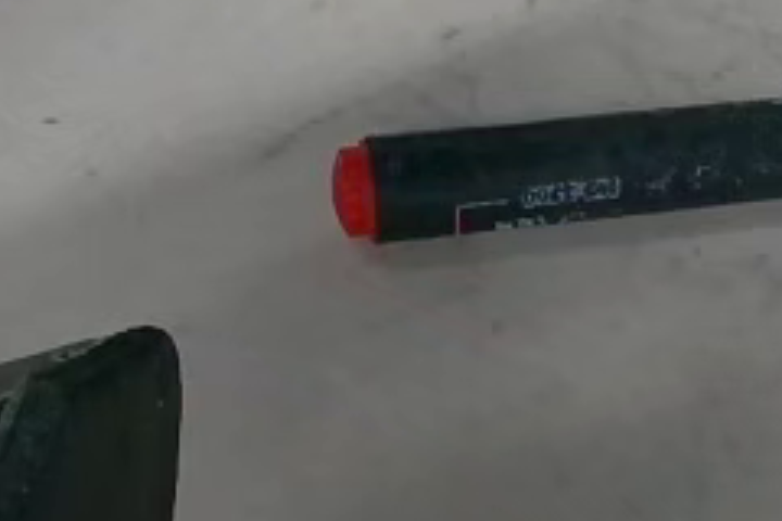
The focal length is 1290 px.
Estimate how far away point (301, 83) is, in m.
0.231
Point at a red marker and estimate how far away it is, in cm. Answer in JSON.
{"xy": [663, 161], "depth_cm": 21.1}
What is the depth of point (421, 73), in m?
0.234
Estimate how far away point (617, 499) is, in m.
0.180
